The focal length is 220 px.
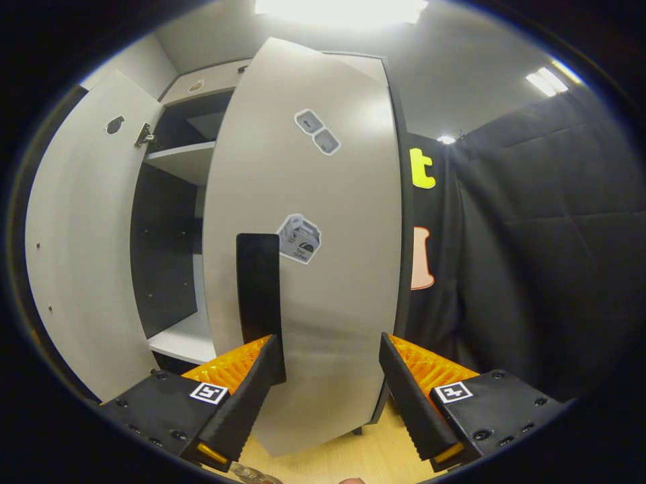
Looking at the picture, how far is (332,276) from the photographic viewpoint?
0.28 meters

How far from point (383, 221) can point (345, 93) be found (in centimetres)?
26.4

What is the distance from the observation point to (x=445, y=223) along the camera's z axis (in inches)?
37.36

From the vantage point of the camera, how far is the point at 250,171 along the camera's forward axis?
0.27 m

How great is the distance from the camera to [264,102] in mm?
270

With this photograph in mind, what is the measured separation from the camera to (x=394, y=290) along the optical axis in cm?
29.0

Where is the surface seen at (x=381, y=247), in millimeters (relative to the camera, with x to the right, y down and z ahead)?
(80, 8, 287)

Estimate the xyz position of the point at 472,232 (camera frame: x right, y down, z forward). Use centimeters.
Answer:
(72.1, -5.8, 84.8)

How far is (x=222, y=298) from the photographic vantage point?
26.1 cm

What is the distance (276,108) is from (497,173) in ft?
3.13

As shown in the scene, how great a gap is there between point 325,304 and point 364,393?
225mm

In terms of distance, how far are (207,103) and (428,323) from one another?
1220 millimetres

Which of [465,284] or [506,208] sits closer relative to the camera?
[506,208]

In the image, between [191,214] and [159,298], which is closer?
[159,298]

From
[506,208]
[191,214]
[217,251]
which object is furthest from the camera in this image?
[506,208]

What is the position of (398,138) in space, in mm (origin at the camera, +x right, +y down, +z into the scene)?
(120, -193, 294)

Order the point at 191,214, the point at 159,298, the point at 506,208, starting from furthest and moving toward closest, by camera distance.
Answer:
the point at 506,208
the point at 191,214
the point at 159,298

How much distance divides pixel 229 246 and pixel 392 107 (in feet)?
1.22

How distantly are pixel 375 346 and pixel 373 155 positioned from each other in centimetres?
32.9

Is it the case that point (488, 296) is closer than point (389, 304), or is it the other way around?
point (389, 304)

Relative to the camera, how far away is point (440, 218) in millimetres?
945

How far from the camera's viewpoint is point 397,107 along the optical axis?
29.1 centimetres

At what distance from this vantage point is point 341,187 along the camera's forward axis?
280 mm
